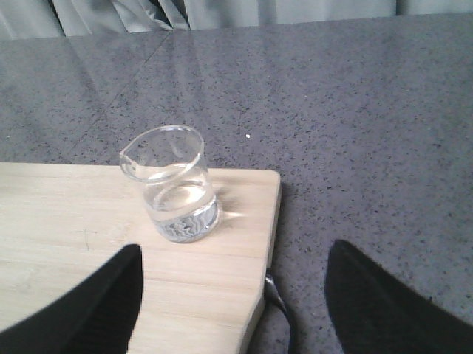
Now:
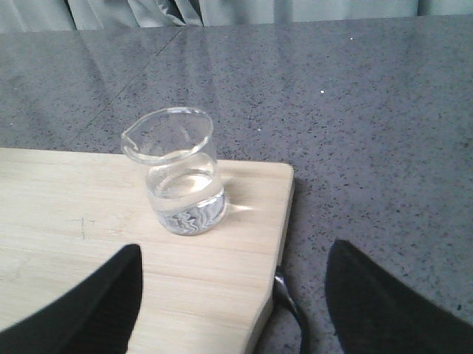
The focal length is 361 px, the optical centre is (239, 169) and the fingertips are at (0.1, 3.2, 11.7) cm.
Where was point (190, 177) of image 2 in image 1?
[184, 188]
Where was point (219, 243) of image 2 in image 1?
[213, 249]
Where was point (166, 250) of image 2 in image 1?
[165, 257]
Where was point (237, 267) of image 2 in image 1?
[231, 271]
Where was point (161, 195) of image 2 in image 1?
[159, 209]
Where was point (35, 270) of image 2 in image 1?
[44, 281]
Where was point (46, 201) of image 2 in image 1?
[49, 214]
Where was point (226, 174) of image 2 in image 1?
[218, 182]
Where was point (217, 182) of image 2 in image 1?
[210, 192]
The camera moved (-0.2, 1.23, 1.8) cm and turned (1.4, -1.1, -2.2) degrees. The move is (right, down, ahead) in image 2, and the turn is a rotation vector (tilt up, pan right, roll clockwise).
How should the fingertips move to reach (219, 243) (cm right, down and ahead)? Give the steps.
Same point in image 1: (213, 249)
Lens distortion: small, but the parallax is too slight for a reliable depth
Depth: about 20.4 cm
Right of the camera = (x - centre x) * depth / focal length = (219 - 239) * 20.4 / 361 = -1.1 cm
Down from the camera = (y - centre y) * depth / focal length = (243 - 169) * 20.4 / 361 = 4.2 cm
From the fingertips = (right, down, depth) - fingertips = (-1.1, 4.2, 20.4) - (0.1, 3.2, 11.7) = (-1.2, 1.0, 8.7) cm
Between the fingers? no
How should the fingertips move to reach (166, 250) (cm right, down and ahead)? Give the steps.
Same point in image 1: (165, 257)
Lens distortion: small
Without the rotation = (165, 257) rotated by (-1.4, 1.1, 2.2) degrees = (168, 263)
Disparity in y = 263 - 250 = 13 px
Pixels from centre = 263 - 169 = 94 px
Depth = (focal length * move down - pixels from centre * move ahead) / disparity = (361 * 1.23 - 94 * 1.8) / 13 = (444.03 - 169.2) / 13 = 274.83 / 13 = 21.1 cm
Right of the camera = (x - centre x) * depth / focal length = (166 - 239) * 21.1 / 361 = -4.3 cm
Down from the camera = (y - centre y) * depth / focal length = (250 - 169) * 21.1 / 361 = 4.7 cm
From the fingertips = (right, down, depth) - fingertips = (-4.3, 4.7, 21.1) - (0.1, 3.2, 11.7) = (-4.4, 1.5, 9.4) cm
Between the fingers? no
